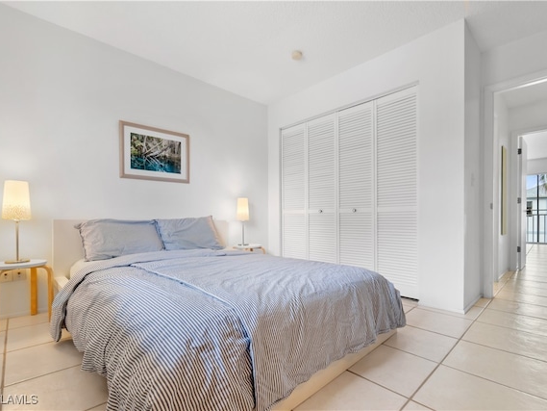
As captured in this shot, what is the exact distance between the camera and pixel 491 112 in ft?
9.59

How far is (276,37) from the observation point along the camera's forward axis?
9.29ft

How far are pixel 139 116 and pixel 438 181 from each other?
326 centimetres

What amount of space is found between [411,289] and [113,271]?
2729 millimetres

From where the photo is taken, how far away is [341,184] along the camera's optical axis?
3.58 metres

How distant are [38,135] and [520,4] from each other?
4.38 meters

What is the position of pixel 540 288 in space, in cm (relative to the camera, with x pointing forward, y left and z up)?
(322, -316, -98)

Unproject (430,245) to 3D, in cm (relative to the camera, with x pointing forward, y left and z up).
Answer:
(269, -154, -40)

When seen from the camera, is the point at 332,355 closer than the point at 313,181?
Yes

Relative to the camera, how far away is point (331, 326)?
1.43m

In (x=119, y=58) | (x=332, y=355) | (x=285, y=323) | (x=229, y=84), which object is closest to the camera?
(x=285, y=323)

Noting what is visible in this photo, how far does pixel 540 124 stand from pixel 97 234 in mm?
5727

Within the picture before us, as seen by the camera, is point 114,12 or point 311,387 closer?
point 311,387

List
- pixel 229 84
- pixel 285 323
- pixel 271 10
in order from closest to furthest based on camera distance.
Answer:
1. pixel 285 323
2. pixel 271 10
3. pixel 229 84

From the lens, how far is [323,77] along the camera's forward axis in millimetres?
3640

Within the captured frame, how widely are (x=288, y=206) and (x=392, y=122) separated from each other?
1881mm

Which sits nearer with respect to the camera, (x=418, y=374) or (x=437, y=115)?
(x=418, y=374)

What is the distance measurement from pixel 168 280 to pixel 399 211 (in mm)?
2436

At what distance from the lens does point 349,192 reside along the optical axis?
11.5 feet

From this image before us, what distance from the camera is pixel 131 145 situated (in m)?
3.12

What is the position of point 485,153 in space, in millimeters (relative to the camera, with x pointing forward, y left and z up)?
(2931, -2282, 556)

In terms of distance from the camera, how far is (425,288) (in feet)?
8.89

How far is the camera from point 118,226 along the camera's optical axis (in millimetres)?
2703
